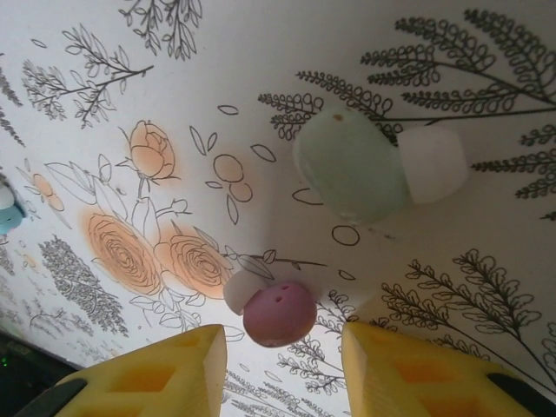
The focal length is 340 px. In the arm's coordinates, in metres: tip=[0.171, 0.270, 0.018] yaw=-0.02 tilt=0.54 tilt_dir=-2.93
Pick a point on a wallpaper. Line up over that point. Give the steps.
Wallpaper: at (153, 115)
Where the gripper would land: (284, 337)
Offset right in the image: about -0.041 m
Offset up in the image: about 0.055 m
Image right, in the arm's axes = (cos(yaw), sin(yaw)) = (cos(-0.02), sin(-0.02)) = (1.000, -0.020)
Image up, in the arm's axes = (-sin(yaw), cos(yaw)) = (0.020, 1.000)
Move = offset right * image right + offset up * image up = -0.041 * (1.000, -0.020) + 0.055 * (0.020, 1.000) = (-0.040, 0.056) m
New position = tip + move = (0.171, 0.270) + (-0.040, 0.056) = (0.131, 0.326) m
Distance to move = sqrt((-0.040)^2 + 0.056^2) = 0.069 m
Lined up before the move (within 0.02 m)? 0.069 >= 0.02, so no
